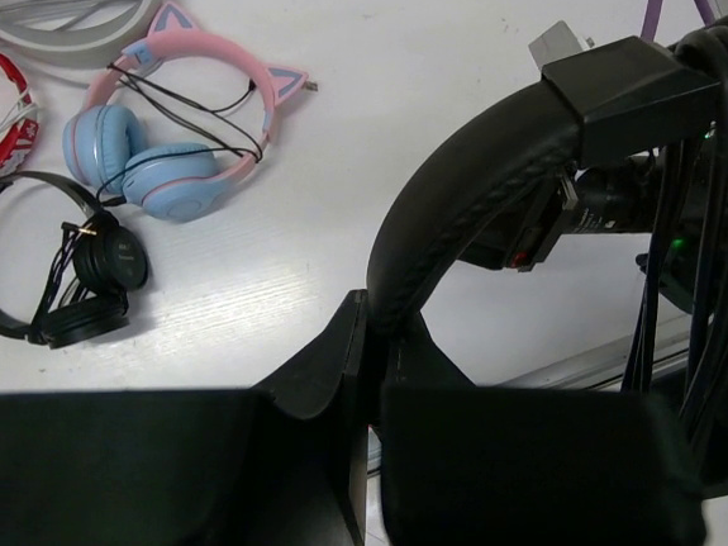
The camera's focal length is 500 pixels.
how far apart the headphones at pixel column 110, row 265 and the padded ear cup at pixel column 103, row 136
(in centimetres) Just the number. 11.7
teleop here, will the padded ear cup at pixel column 103, row 136 fit between the pads at 3.6 cm open? (yes/no) no
For this image, determine the depth of the headphones at pixel column 110, row 265. (in centimetres) Just the number. 44.4
